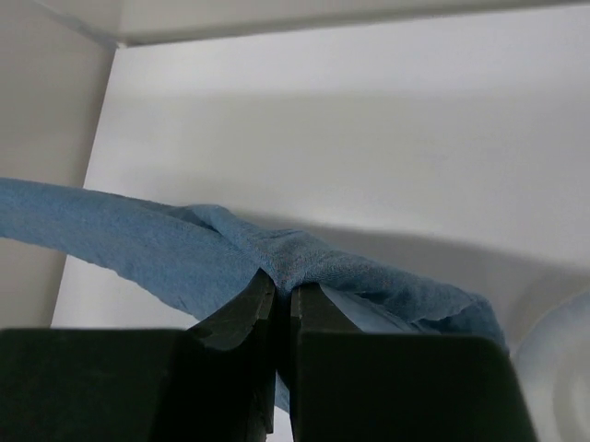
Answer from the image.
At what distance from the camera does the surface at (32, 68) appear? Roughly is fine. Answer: I'd say 64 cm.
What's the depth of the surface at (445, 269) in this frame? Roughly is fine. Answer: Somewhere near 37 cm.
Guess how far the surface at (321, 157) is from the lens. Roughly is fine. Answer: About 46 cm.
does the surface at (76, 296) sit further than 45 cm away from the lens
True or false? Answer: True
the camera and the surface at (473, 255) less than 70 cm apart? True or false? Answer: True
